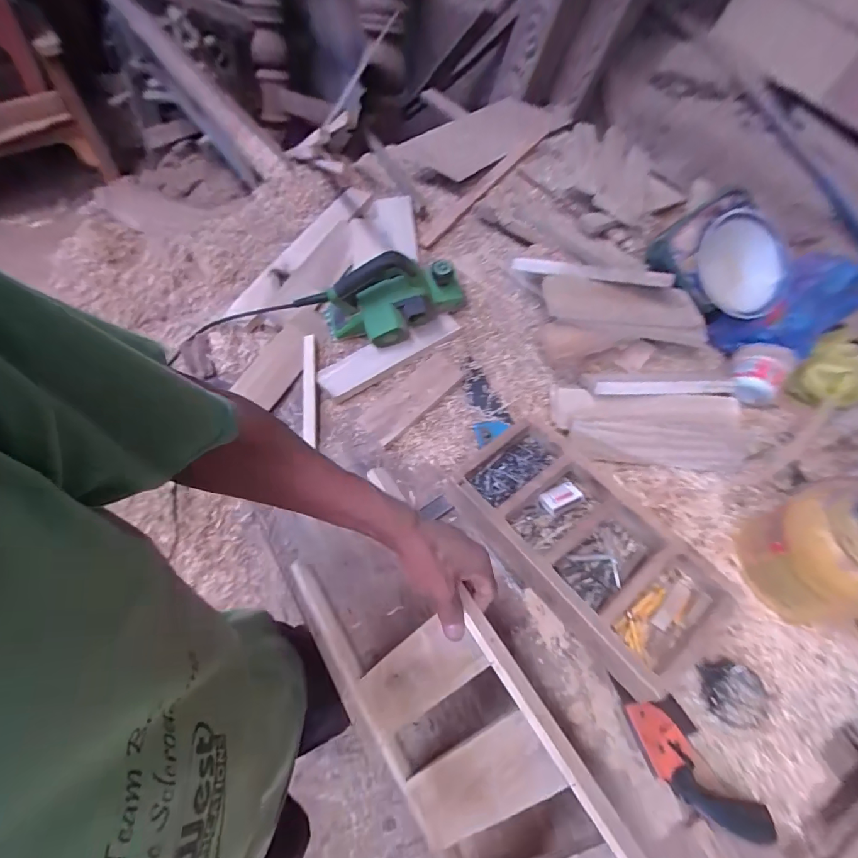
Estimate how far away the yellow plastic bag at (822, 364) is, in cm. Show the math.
Edge pixels: (842, 326), (842, 407)
True size parallel to the image plane ≈ 13.9 cm
Size in the image = 407 - 326 = 81 px
Focal length ≈ 450 px
Depth = focal length × true size / size in the image = 450 × 13.9 / 81 = 77.2 cm
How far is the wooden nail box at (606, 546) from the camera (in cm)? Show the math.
Edge pixels: (482, 448), (696, 662)
True size parallel to the image plane ≈ 42.9 cm
Size in the image = √((696 - 482)² + (662 - 448)²) = 303 px
Depth = focal length × true size / size in the image = 450 × 42.9 / 303 = 63.7 cm
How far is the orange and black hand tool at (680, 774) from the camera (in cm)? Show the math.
Edge pixels: (611, 677), (754, 843)
True size parallel to the image plane ≈ 26.8 cm
Size in the image = √((754 - 611)² + (843 - 677)²) = 219 px
Depth = focal length × true size / size in the image = 450 × 26.8 / 219 = 55.1 cm
